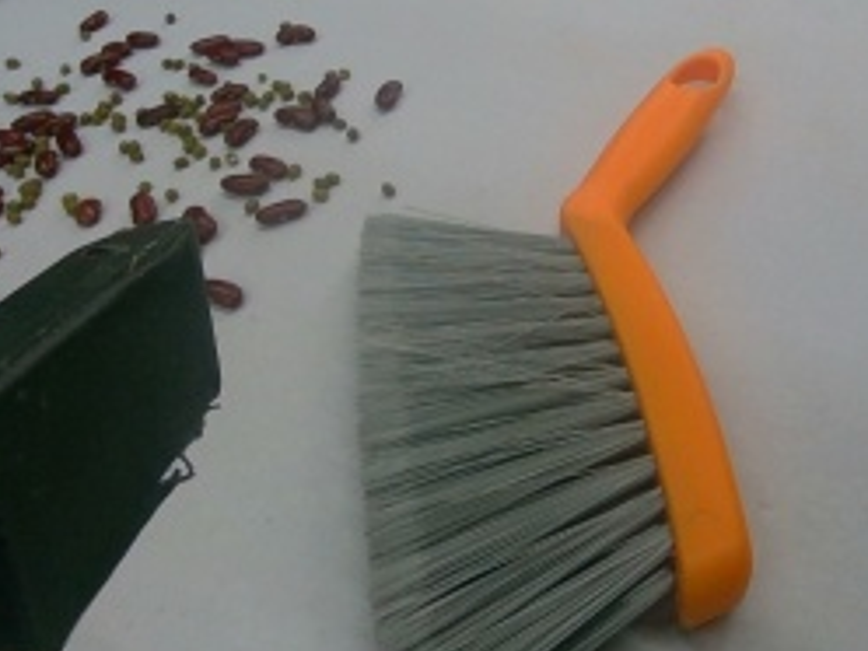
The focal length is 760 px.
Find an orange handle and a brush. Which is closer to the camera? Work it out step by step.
Orange handle: at (652, 145), depth ≈ 24.1 cm
Brush: at (558, 519), depth ≈ 15.6 cm
Compare the depths: 15.6 < 24.1
Answer: brush
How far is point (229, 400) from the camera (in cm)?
19.4
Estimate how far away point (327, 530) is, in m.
0.168
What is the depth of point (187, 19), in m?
0.357
